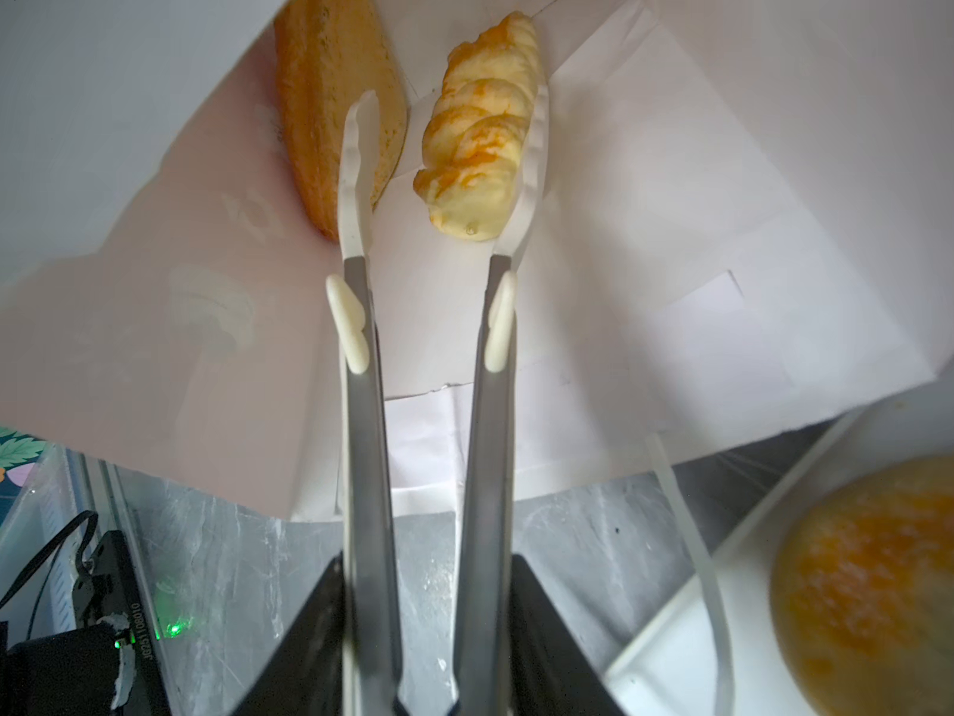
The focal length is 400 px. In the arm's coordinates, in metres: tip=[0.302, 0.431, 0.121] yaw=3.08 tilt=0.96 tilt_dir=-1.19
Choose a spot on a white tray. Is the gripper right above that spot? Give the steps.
White tray: pixel (659, 679)
Spot straight below the gripper: (421, 575)
Offset right in the image ≈ 0.036 m
Offset up in the image ≈ -0.040 m
Image right, in the arm's axes = (cos(yaw), sin(yaw)) = (cos(3.08), sin(3.08)) = (-0.998, 0.062)
Image up, in the arm's axes = (-sin(yaw), cos(yaw)) = (-0.062, -0.998)
Move = offset right × image right + offset up × image up = 0.036 × (-0.998, 0.062) + (-0.040) × (-0.062, -0.998) = (-0.033, 0.042) m
New position = tip + move = (0.302, 0.431) + (-0.033, 0.042) = (0.269, 0.473) m
Length of the move = √((-0.033)² + 0.042²) = 0.053 m
Lined up (within 0.02 m)? 0.053 ≥ 0.02, so no
